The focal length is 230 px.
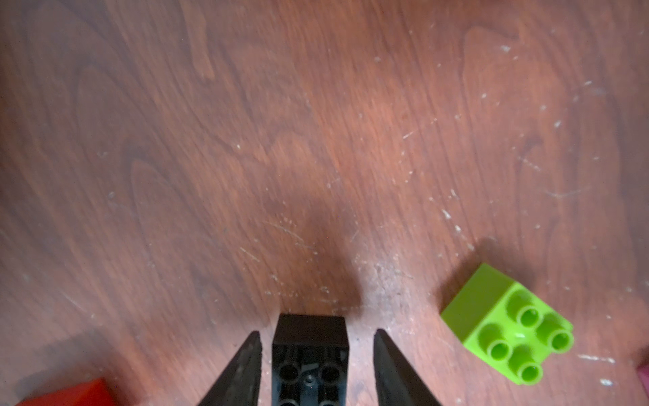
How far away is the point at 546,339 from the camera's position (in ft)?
0.286

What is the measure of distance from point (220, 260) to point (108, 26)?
0.101 meters

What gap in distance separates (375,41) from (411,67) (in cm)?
1.7

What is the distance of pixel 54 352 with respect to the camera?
0.116 m

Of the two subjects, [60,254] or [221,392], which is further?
[60,254]

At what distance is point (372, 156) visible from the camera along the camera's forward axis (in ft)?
0.327

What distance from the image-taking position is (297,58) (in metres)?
0.093

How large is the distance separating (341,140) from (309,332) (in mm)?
78

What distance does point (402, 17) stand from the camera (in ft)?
0.297

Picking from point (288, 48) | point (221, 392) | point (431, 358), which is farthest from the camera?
point (431, 358)

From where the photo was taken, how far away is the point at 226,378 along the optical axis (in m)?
0.069

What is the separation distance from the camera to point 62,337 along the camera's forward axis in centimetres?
11.5

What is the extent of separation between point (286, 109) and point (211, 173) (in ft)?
0.139

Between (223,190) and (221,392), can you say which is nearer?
(221,392)

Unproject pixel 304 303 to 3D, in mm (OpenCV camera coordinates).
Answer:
(-8, 43, 111)

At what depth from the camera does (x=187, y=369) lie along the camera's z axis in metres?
0.118

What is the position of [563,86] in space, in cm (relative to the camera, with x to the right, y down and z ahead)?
(10.1, -4.8, 9.4)

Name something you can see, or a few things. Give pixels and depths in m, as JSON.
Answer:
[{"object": "scratched brown wooden table", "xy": [316, 140], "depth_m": 0.099}, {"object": "small black plastic brick", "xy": [310, 354], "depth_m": 0.088}, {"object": "lime green four-stud brick", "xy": [505, 323], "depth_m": 0.091}]
